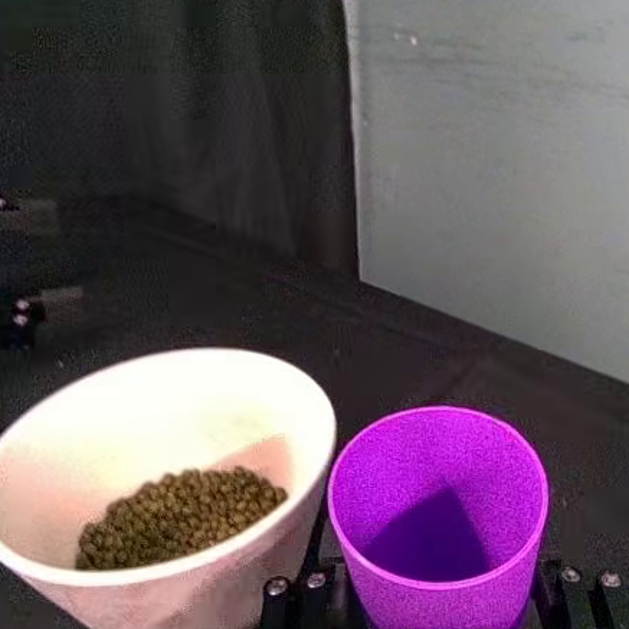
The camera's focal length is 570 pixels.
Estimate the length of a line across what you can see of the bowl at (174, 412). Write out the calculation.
Physical span: about 13.0 cm
Edges: (70, 613), (257, 353)
Span in pixels = sqrt((257 - 70)^2 + (613 - 353)^2) = 320 px
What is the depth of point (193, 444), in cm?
28.9
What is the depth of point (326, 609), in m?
0.128
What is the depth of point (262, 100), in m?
0.787
